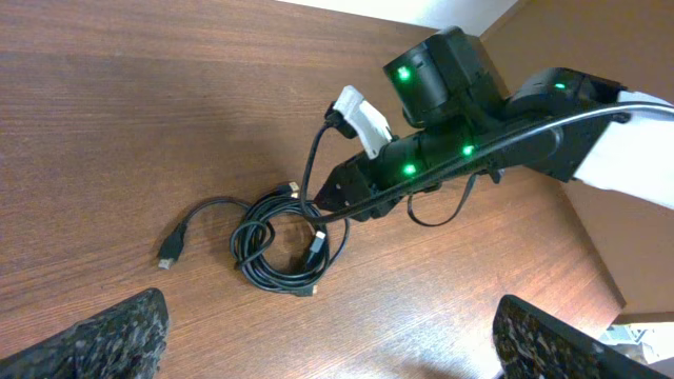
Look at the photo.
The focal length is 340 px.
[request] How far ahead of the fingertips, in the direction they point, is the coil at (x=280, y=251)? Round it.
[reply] 28 cm
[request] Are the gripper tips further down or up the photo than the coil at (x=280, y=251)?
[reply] down
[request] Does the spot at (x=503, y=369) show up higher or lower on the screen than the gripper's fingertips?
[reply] lower
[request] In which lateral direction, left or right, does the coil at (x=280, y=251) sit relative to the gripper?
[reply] left
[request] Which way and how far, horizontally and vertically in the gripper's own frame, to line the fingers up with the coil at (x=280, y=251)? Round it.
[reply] 7 cm to the left, 19 cm down
